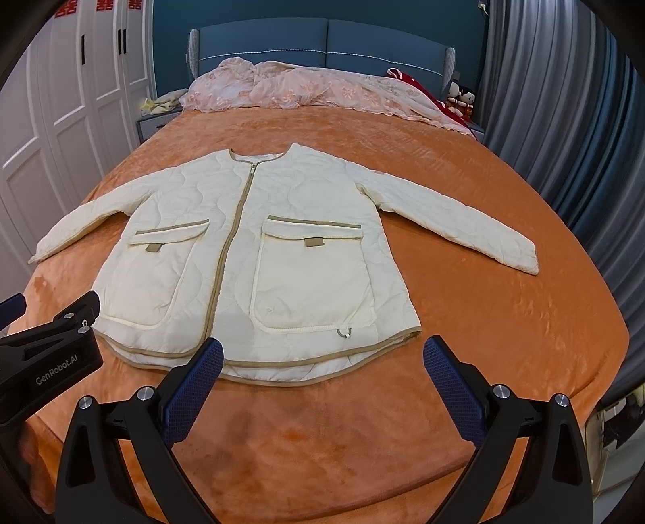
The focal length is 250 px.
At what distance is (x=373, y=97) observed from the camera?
112.5cm

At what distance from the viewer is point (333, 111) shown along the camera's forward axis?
104.7cm

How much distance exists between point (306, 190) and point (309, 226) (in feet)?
0.37

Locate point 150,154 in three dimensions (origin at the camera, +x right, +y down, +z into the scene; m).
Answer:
(-0.609, -0.408, 0.652)

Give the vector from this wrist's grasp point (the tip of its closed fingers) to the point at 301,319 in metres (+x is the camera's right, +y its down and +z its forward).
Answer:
(-0.025, 0.016, 0.136)

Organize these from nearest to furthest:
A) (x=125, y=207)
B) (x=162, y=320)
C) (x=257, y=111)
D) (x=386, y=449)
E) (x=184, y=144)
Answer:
1. (x=386, y=449)
2. (x=162, y=320)
3. (x=125, y=207)
4. (x=184, y=144)
5. (x=257, y=111)

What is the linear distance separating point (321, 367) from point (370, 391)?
0.06m

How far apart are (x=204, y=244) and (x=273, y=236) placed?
106mm

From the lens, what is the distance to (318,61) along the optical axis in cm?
124.8

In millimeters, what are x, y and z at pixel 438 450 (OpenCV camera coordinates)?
(122, 190, 193)

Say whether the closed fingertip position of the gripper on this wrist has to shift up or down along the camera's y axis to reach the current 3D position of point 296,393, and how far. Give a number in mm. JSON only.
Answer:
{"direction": "down", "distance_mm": 89}

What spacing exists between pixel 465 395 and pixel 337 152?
0.71 metres

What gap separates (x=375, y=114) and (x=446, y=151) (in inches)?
19.50

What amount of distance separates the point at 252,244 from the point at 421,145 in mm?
799

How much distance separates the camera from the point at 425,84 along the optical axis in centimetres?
132.9

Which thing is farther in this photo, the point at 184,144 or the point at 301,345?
the point at 184,144

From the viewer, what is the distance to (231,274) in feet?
0.99

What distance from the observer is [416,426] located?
0.696ft

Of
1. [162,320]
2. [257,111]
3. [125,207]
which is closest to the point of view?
[162,320]

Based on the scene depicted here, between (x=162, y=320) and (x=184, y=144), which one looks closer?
(x=162, y=320)

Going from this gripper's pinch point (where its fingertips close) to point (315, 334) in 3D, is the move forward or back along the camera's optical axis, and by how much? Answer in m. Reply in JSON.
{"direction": "forward", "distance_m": 0.126}

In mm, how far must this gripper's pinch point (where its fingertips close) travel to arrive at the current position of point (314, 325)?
135

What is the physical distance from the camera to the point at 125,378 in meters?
0.21

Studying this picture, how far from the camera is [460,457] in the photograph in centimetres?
18.5

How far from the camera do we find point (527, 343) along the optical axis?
282 mm

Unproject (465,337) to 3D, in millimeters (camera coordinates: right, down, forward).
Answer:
(192, 90, 290)

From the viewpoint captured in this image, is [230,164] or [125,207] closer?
[125,207]
